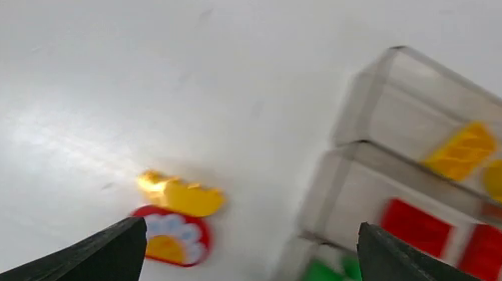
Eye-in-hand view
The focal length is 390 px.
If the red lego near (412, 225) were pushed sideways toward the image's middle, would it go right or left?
Left.
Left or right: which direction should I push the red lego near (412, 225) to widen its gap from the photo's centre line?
Right.
